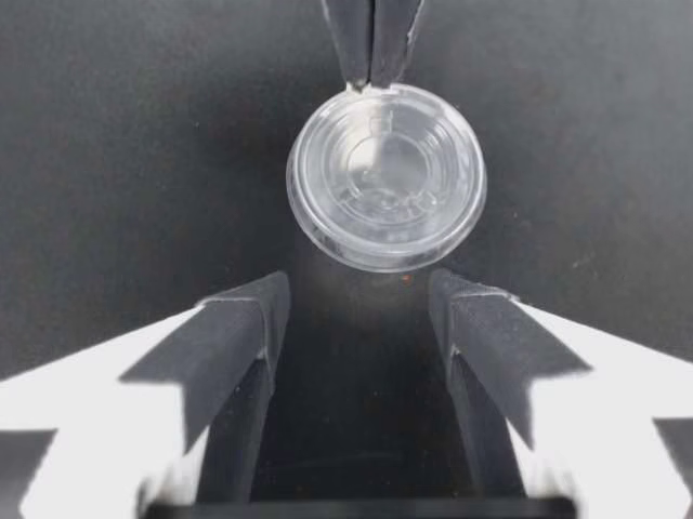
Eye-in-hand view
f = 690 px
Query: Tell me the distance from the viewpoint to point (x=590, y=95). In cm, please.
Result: 20.0cm
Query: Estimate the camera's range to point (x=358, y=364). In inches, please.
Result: 6.8in
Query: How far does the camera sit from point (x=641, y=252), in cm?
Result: 18.6cm
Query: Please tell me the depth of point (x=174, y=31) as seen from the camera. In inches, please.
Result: 7.9in
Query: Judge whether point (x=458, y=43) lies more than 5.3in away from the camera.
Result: yep
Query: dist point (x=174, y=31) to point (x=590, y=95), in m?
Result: 0.122m
